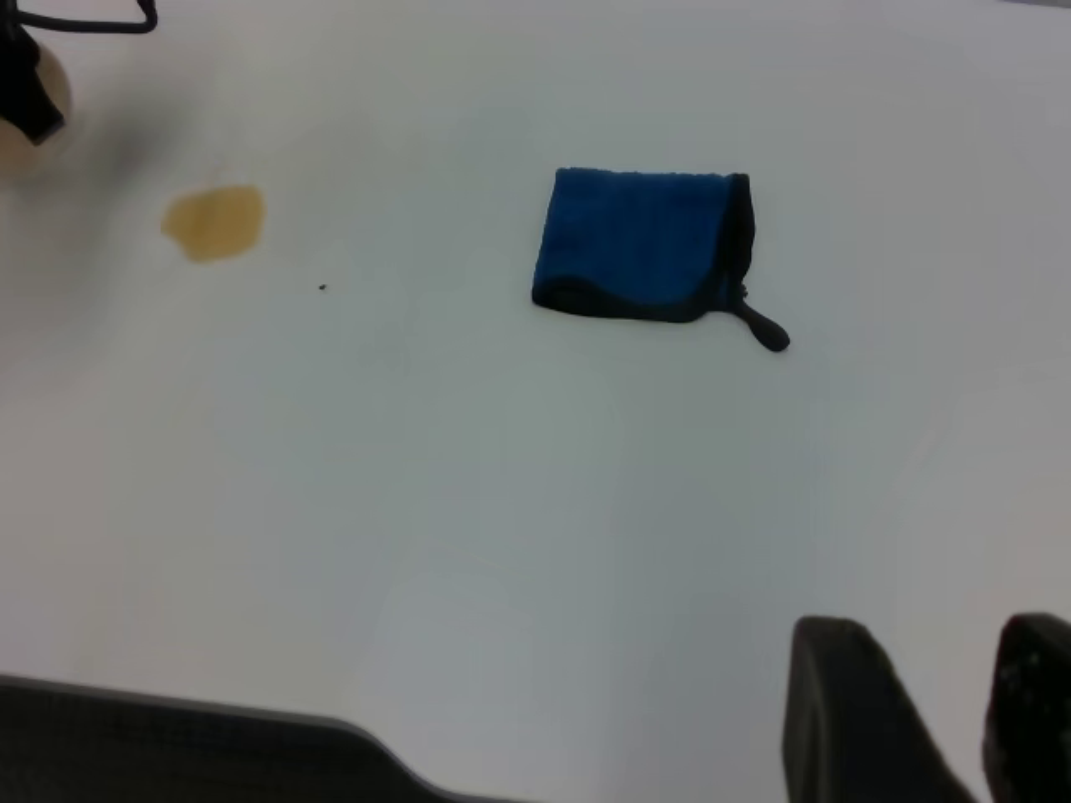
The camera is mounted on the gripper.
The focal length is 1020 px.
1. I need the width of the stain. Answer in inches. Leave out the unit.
2.4
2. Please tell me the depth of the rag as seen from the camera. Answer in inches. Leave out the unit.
23.9
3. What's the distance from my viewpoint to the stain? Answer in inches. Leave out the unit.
24.6
